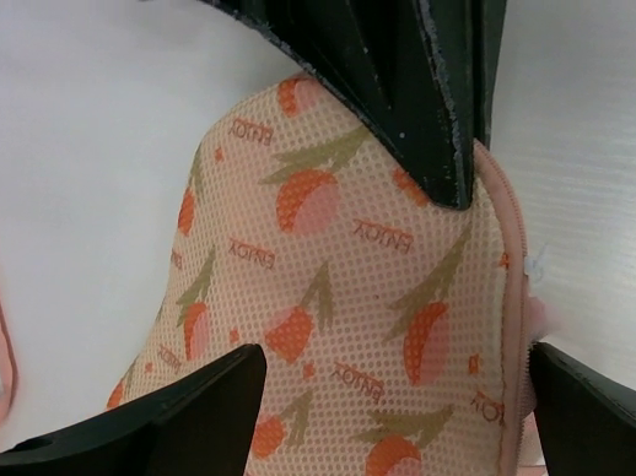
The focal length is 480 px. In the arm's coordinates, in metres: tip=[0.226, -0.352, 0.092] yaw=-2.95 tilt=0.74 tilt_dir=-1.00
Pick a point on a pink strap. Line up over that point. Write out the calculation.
Pink strap: at (0, 342)
Going straight down, the gripper lands at: (409, 342)
Gap right in the image ≈ -0.298 m
Gap up in the image ≈ -0.043 m
Image right, in the arm's axes = (cos(yaw), sin(yaw)) = (cos(-2.95), sin(-2.95)) = (-0.982, -0.190)
Image up, in the arm's axes = (-sin(yaw), cos(yaw)) = (0.190, -0.982)
Move = gap right × image right + gap up × image up = -0.298 × (-0.982, -0.190) + (-0.043) × (0.190, -0.982) = (0.284, 0.099) m
Goal = tip + move = (0.226, -0.352) + (0.284, 0.099) = (0.510, -0.253) m
Length of the move = √(0.284² + 0.099²) = 0.301 m
Already lined up (within 0.02 m)? 0.301 ≥ 0.02, so no
